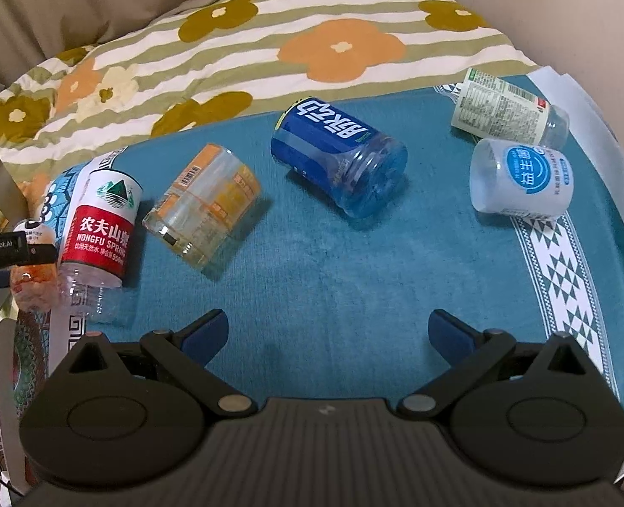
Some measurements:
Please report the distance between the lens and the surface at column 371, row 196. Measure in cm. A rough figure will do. 21 centimeters.
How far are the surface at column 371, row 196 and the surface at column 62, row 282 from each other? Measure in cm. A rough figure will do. 25 centimeters.
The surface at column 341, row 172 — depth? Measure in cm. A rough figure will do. 19 centimeters.
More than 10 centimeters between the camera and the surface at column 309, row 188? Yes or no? Yes.
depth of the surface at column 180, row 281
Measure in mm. 236 millimeters.
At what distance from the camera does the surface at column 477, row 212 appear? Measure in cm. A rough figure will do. 23 centimeters.
